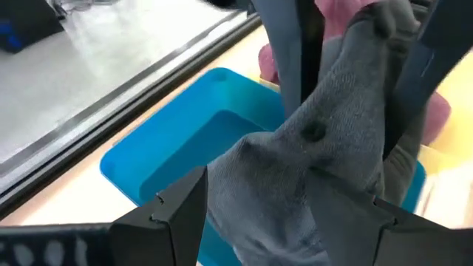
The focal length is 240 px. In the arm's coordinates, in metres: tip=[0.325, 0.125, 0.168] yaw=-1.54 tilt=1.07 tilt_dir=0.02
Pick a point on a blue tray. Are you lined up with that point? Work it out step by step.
Blue tray: pixel (171, 148)
Where the gripper would land if lowered straight down: (260, 177)
Gap right in the picture ≈ -0.096 m
Gap up in the picture ≈ 0.136 m
Picture right, in the arm's axes = (cos(yaw), sin(yaw)) = (cos(-1.54), sin(-1.54)) = (0.031, -1.000)
Picture up, in the arm's axes = (-sin(yaw), cos(yaw)) = (1.000, 0.031)
Move = gap right · picture right + gap up · picture up = -0.096 · (0.031, -1.000) + 0.136 · (1.000, 0.031) = (0.133, 0.100) m
Goal = tip + move = (0.325, 0.125) + (0.133, 0.100) = (0.458, 0.225) m
Length of the move = √(0.133² + 0.100²) = 0.166 m
Lined up (within 0.02 m)? 0.166 ≥ 0.02, so no
